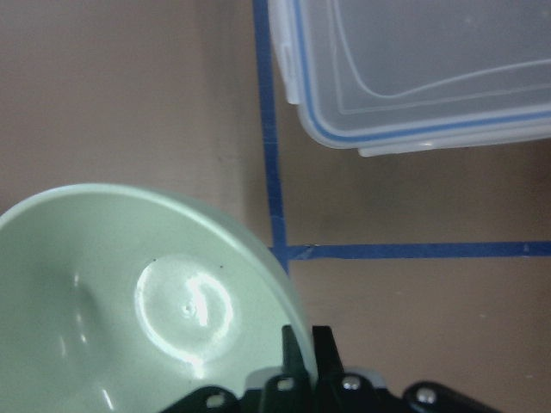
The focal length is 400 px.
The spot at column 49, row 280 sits 7.4 inches from the camera.
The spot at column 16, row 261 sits 6.9 inches from the camera.
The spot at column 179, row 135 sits 11.0 inches from the camera.
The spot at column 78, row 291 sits 7.7 inches from the camera.
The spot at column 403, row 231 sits 10.5 inches from the camera.
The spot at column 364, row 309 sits 11.0 inches from the camera.
